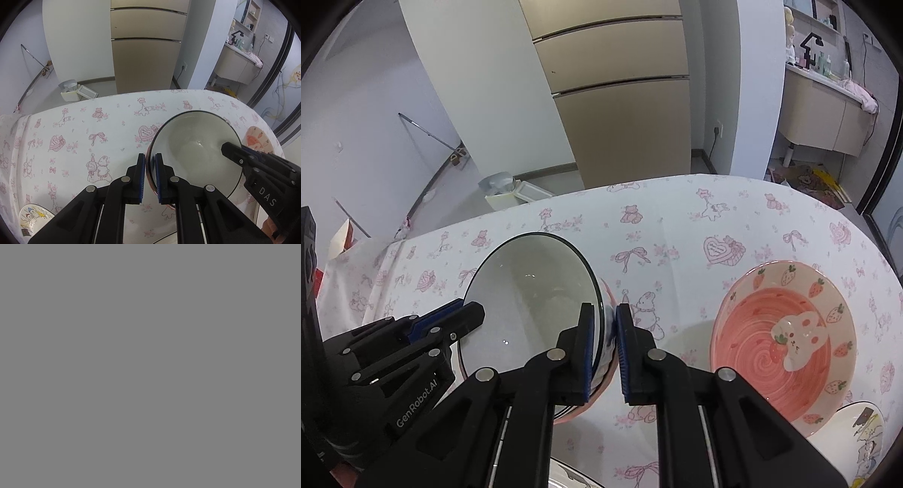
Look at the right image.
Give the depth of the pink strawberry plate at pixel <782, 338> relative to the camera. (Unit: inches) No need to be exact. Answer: 5 inches
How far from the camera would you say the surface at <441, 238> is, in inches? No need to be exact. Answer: 12 inches
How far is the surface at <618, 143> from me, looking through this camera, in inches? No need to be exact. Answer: 35 inches
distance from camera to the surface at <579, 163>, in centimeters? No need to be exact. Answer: 99 centimeters
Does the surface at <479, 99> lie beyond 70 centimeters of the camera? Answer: yes
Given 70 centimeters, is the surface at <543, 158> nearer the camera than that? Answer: no
